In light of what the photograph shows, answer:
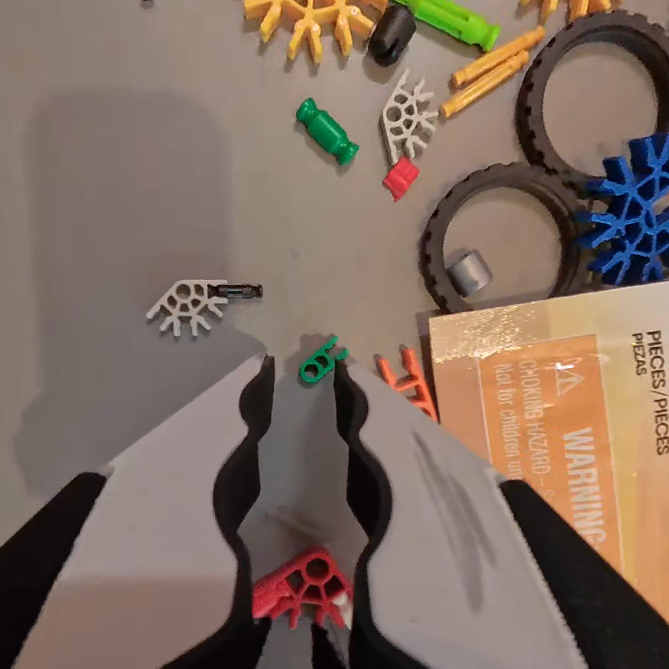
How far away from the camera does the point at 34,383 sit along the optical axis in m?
0.152

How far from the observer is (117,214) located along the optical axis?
0.513ft

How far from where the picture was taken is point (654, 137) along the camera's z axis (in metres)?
0.161

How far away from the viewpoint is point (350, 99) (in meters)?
0.164

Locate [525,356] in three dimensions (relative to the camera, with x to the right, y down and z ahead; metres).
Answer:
(0.050, 0.007, 0.157)

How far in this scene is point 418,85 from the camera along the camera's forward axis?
6.47 inches

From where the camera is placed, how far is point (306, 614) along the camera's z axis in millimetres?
158

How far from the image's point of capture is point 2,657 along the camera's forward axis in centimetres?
6.0

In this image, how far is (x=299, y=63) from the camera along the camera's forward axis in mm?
162

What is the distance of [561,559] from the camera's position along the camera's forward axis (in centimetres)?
7.8

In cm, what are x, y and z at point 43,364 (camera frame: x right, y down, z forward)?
(-7.8, 0.9, 15.3)
